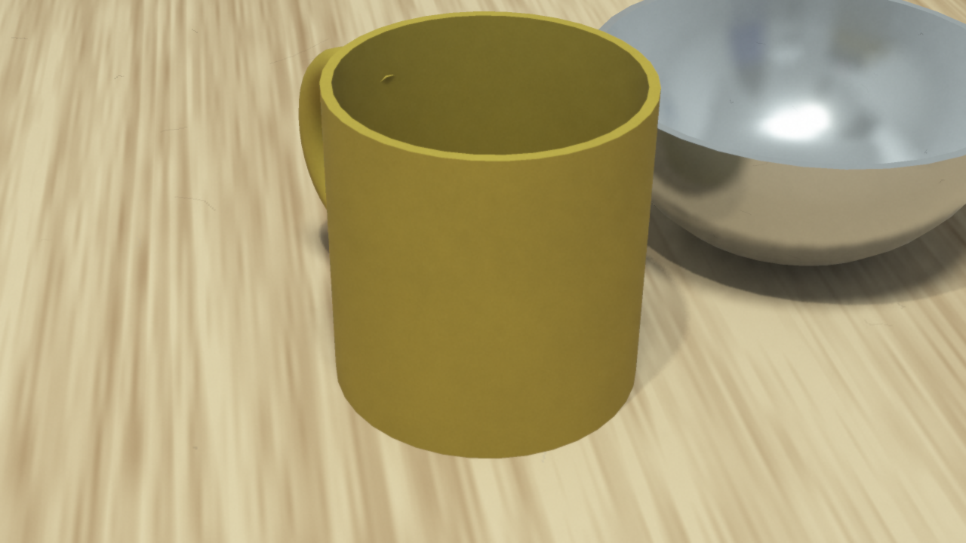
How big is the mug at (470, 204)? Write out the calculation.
Actual size ~ 12.5 cm
Endpoints: (448, 455), (487, 11)
Size in the image = sqrt((487 - 448)**2 + (455 - 11)**2) = 446 px
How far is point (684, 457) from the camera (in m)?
0.381
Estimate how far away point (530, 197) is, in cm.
33.7
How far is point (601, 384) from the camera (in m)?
0.382
